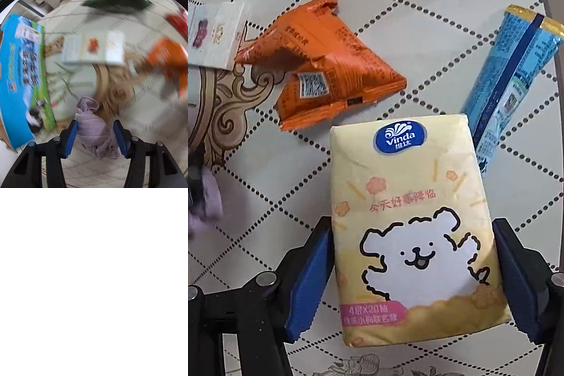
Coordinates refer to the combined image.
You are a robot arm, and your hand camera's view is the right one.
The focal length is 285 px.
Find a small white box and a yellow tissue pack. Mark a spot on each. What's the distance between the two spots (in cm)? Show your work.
Small white box: at (206, 38), depth ≈ 18.0 cm
Yellow tissue pack: at (415, 223), depth ≈ 9.6 cm
Difference in the image plane ≈ 21.2 cm
Depth difference = 18.0 - 9.6 = 8.4 cm
Total distance = √(difference in the image plane² + depth difference²) = √(21.2² + 8.4²) = 22.8 cm
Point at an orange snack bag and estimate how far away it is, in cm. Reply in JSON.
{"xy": [327, 66], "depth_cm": 13.5}
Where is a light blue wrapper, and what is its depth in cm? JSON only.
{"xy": [512, 79], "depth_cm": 15.6}
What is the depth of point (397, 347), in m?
0.19
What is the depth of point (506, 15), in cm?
16.8
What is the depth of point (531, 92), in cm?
17.2
